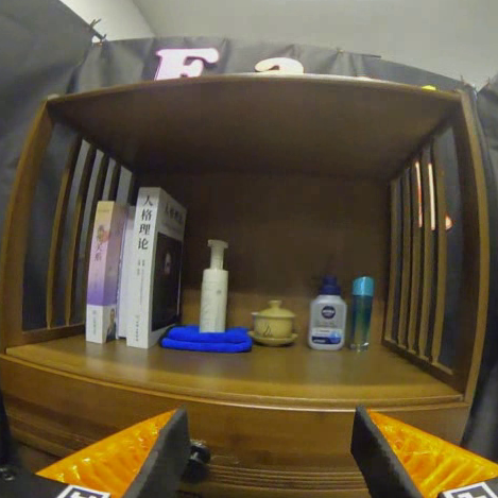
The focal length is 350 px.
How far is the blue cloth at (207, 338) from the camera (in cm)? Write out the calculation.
Physical size ≈ 12.9 cm
Opposite edges: (165, 336), (251, 341)
Size in the image = √((251 − 165)² + (341 − 336)²) = 86 px
Distance from the camera = focal length × physical size ÷ size in the image = 350 × 12.9 ÷ 86 = 52.5 cm
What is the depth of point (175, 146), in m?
0.530
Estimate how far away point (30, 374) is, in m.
0.308
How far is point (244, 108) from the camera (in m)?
0.407
